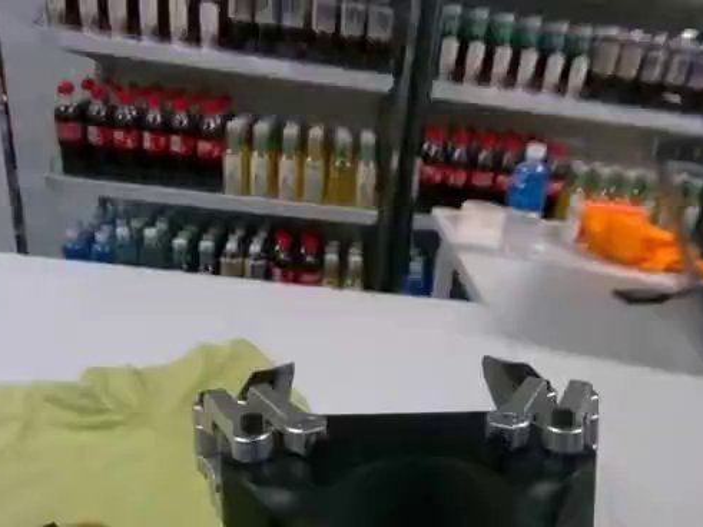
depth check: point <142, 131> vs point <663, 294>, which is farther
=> That would be point <142, 131>.
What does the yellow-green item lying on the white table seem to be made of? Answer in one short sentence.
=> It seems to be made of fabric.
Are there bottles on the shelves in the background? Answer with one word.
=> Yes
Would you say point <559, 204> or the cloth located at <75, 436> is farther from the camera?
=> That's point <559, 204>.
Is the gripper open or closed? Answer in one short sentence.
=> The gripper is open.
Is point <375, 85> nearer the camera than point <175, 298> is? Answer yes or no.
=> no
